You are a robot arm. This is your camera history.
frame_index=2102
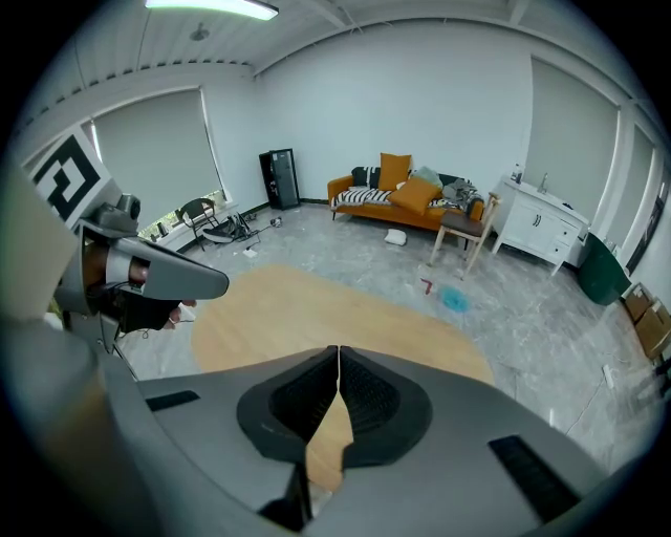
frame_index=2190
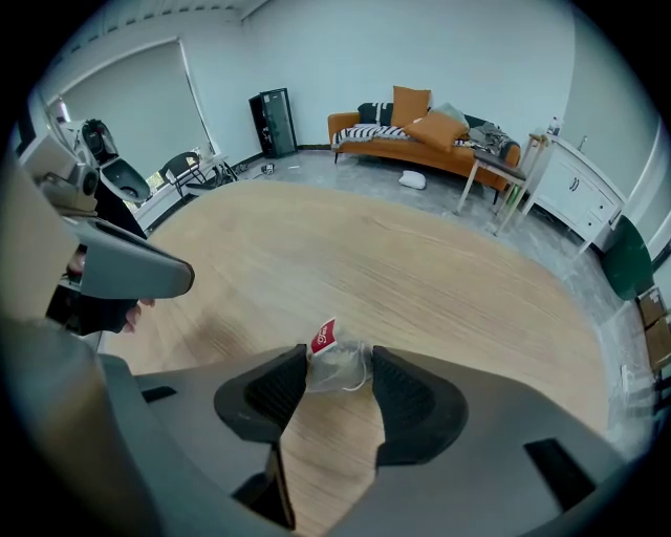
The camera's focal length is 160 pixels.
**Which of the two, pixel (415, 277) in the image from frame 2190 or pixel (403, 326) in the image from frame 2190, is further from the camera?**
pixel (415, 277) in the image from frame 2190

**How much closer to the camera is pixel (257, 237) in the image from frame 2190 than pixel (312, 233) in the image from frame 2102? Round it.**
5 feet

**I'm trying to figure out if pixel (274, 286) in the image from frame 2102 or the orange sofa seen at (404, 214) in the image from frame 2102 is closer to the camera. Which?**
pixel (274, 286) in the image from frame 2102

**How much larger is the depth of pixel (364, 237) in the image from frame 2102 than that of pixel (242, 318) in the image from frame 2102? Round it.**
4 feet

